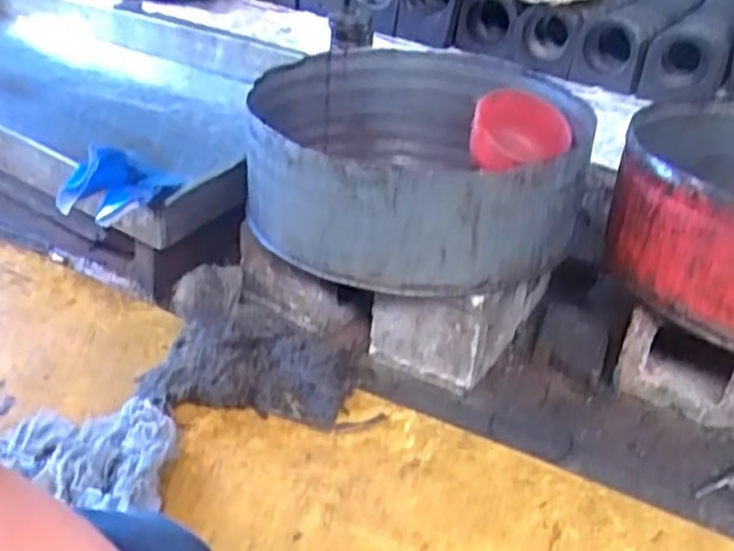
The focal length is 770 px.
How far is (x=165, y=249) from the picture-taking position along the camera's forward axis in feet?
4.301

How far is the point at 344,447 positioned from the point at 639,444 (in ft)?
1.403

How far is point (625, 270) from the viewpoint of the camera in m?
1.144

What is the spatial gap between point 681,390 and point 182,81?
57.81 inches

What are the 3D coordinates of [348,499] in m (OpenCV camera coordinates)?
(-0.025, 0.295, 1.010)

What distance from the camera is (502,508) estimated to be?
3.281 ft

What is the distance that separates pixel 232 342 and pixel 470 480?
1.329 ft

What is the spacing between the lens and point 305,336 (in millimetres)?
1248

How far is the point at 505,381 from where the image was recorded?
121.2cm

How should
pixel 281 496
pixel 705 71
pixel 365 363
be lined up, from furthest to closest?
pixel 705 71 > pixel 365 363 > pixel 281 496

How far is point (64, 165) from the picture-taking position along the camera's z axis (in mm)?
1371

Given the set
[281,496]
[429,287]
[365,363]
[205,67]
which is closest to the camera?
[281,496]

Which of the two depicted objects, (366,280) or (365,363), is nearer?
(366,280)

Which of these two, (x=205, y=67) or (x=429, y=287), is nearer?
(x=429, y=287)

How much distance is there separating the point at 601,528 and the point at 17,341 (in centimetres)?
93.0

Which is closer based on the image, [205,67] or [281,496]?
[281,496]

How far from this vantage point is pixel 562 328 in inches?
49.37

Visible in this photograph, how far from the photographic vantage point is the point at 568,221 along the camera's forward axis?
3.716ft

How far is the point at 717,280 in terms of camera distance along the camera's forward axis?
1.011m

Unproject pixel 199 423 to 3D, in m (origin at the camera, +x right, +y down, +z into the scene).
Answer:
(-0.242, 0.214, 1.113)

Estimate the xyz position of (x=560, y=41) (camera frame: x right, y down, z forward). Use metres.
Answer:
(0.604, -0.733, 2.407)

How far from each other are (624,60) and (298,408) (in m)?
1.759

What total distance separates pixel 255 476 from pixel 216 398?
0.480 ft
